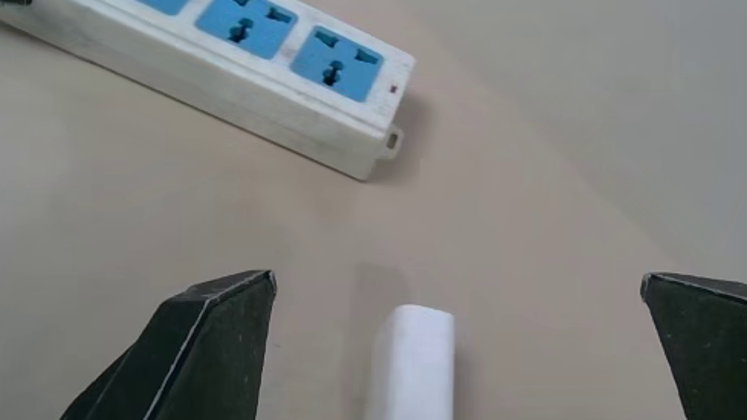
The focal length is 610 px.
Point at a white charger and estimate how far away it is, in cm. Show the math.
Pixel: (414, 384)
Edges: (365, 402), (455, 410)
Apparent size = √((455 − 365)² + (410 − 402)²) = 90 px
Actual size ≈ 3.2 cm
Distance = focal length × actual size / apparent size = 610 × 3.2 / 90 = 21.7 cm
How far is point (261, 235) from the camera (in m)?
0.240
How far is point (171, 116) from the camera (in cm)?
25.3
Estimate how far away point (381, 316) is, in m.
0.241
